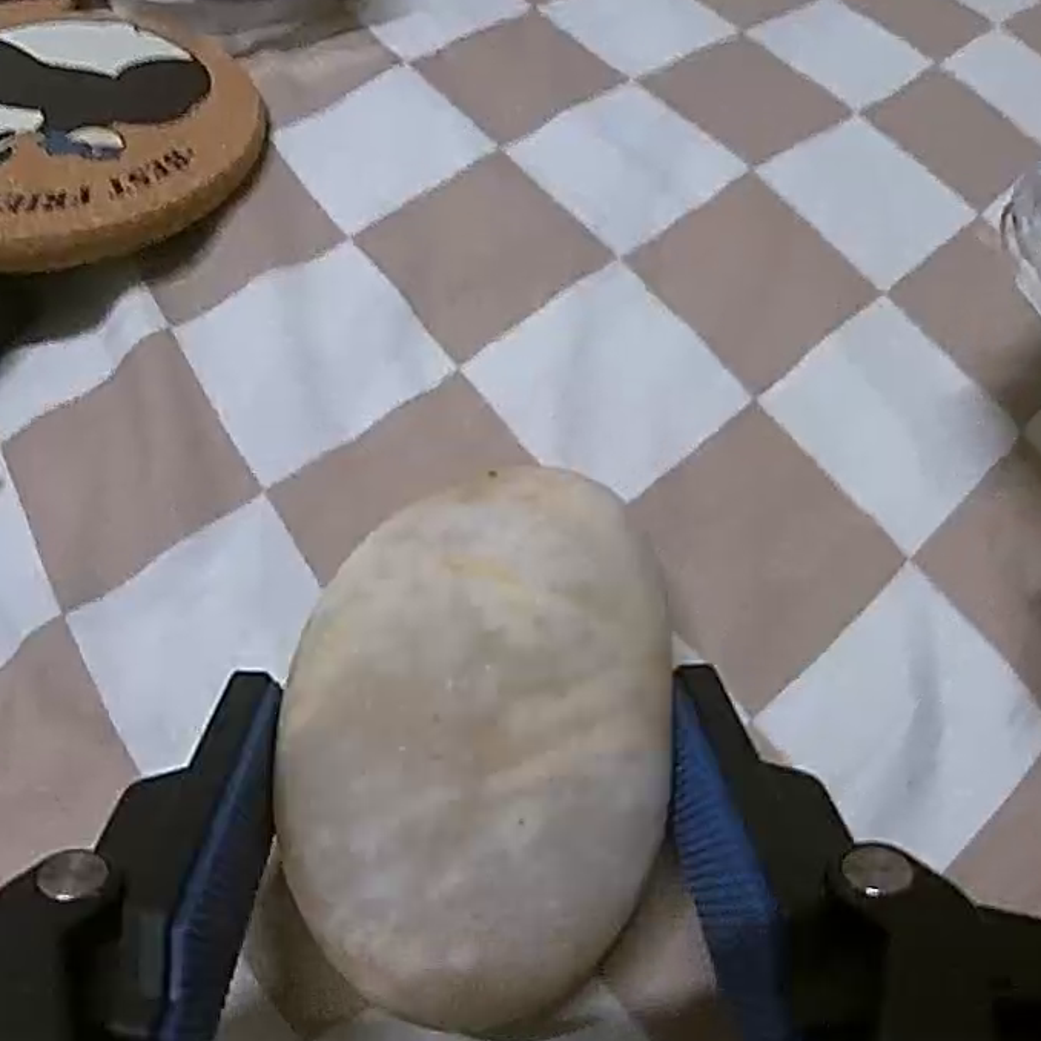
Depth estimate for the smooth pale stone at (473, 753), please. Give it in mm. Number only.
95
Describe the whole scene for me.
A black gripper with blue pads has a smooth, pale oval object between its jaws, above a cloth with brown and white checks. A round, cork-coloured item with a black and white picture and some lettering is at the upper left. Part of something clear and shiny shows at the right edge.
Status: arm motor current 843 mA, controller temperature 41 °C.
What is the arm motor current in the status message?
The arm motor current is 843 mA.
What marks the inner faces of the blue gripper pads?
Fine parallel ridges
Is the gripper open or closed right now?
The gripper is partly open, with its jaws on either side of a pale oval object.
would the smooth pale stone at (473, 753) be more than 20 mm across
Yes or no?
yes
